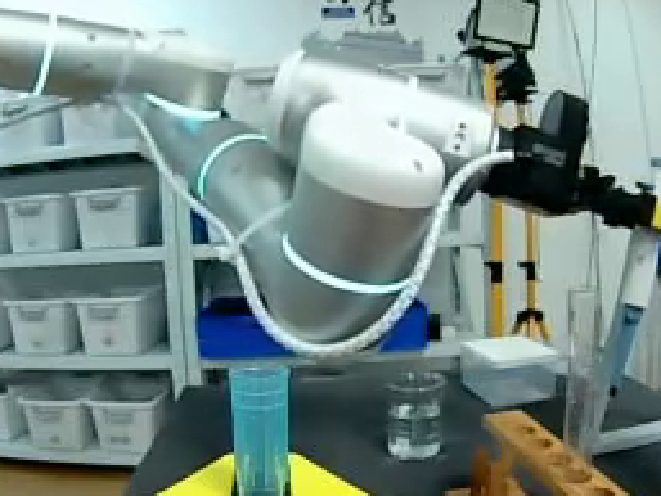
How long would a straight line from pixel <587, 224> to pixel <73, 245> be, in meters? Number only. 2.46
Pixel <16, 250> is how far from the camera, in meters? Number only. 1.97
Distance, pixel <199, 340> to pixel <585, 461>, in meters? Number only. 1.76
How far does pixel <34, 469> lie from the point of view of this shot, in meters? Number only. 1.99
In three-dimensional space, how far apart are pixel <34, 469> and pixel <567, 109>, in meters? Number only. 2.42
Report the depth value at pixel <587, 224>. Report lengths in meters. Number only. 2.61
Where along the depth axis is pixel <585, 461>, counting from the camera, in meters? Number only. 0.31
